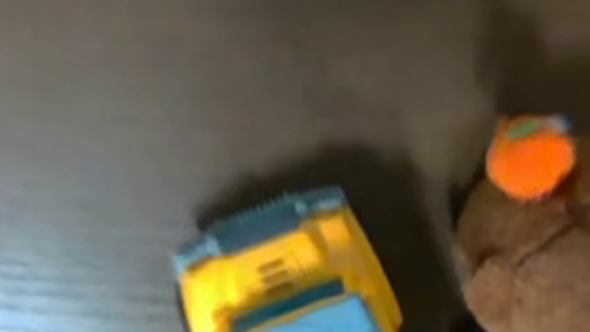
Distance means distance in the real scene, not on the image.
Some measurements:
Between the point at x=279, y=276 and the point at x=496, y=186, what's the distance? Answer: 7.2 cm
i need the depth for the point at x=111, y=82 Answer: 23.7 cm
Camera-to-point at x=120, y=32 range? Answer: 23.6 cm
Taking the point at x=279, y=276 as the reference, how far behind it is the point at x=460, y=256 in depth? Answer: 3.1 cm
At what distance from the camera does the point at x=453, y=136 appear? Answer: 25.0 cm
Report the depth value at the point at x=496, y=186. Answer: 22.3 cm
